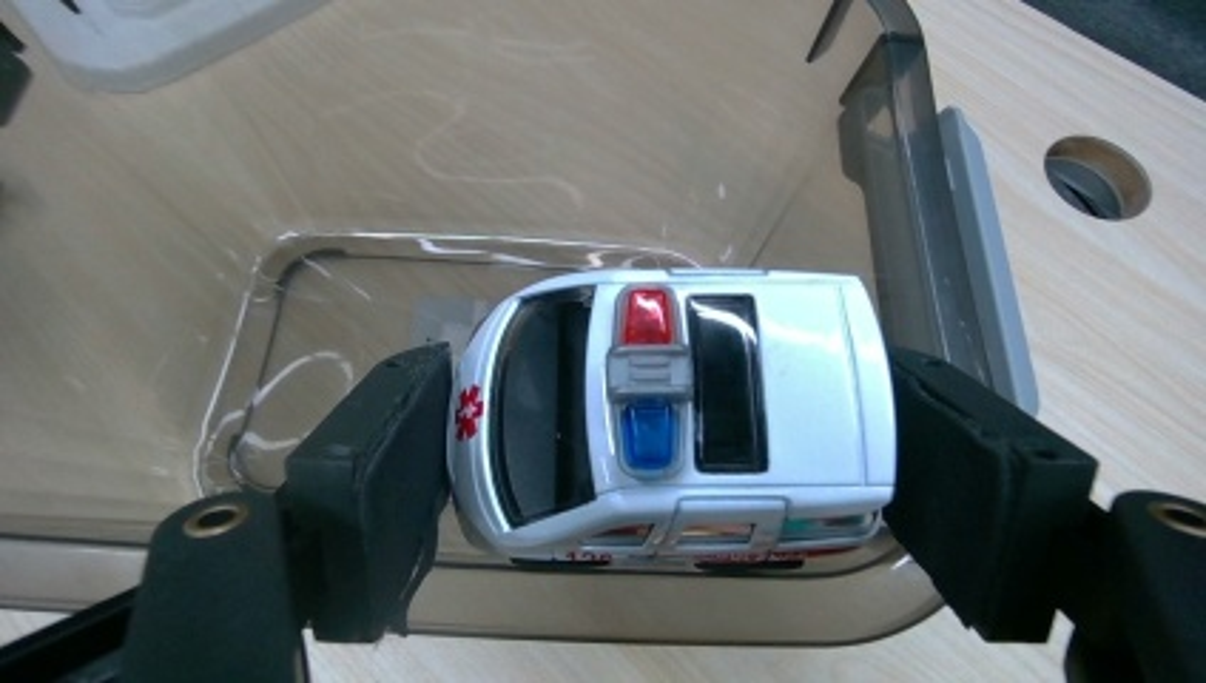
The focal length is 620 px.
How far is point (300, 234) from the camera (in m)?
0.266
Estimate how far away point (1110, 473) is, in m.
0.238
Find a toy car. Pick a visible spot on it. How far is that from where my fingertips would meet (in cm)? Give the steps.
Where the fingertips would meet: pixel (650, 377), depth ≈ 11.2 cm
Toy car: pixel (672, 431), depth ≈ 7.6 cm
Ahead = object depth - fingertip depth = 7.6 - 11.2 = -3.6 cm
Right of the fingertips ≈ 0.0 cm
Down from the fingertips ≈ 0.5 cm
Straight-line distance = √(ahead² + right² + down²) = √((-3.6)² + 0.0² + 0.5²) = 3.6 cm
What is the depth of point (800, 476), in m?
0.075
